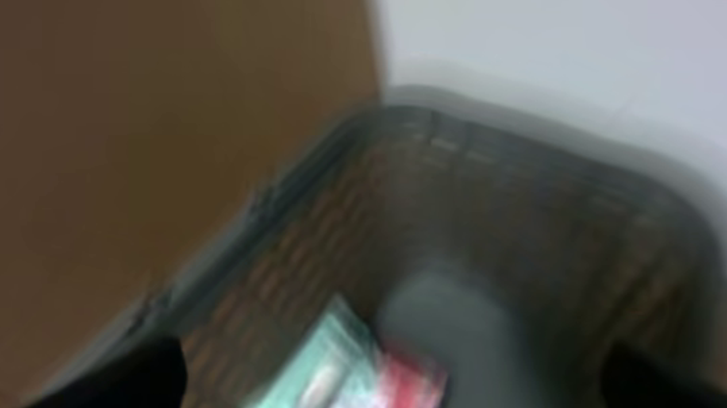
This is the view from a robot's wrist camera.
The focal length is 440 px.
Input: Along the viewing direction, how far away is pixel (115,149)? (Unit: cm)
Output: 35.7 centimeters
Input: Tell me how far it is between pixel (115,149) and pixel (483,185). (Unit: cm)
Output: 30.9 centimeters
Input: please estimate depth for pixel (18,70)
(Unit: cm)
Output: 29.5 centimeters
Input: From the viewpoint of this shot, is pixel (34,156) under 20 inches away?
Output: yep
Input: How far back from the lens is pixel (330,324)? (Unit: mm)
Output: 438 millimeters
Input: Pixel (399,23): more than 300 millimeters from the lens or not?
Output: yep
